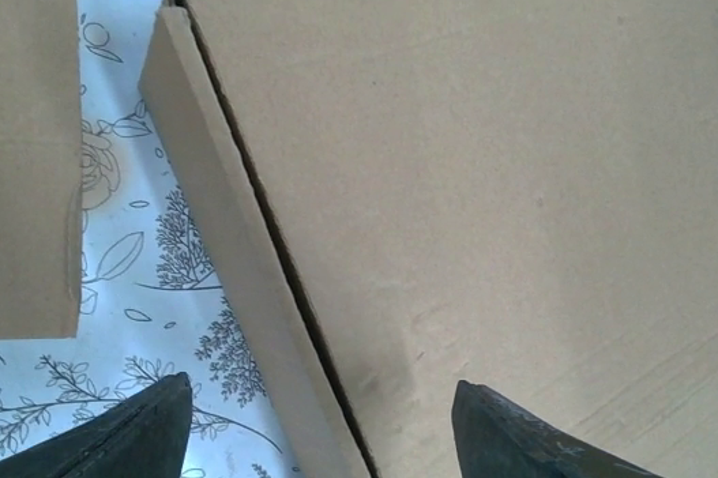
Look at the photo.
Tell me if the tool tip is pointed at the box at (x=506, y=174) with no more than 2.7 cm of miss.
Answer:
no
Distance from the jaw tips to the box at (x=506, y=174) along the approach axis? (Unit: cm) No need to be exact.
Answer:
roughly 7 cm
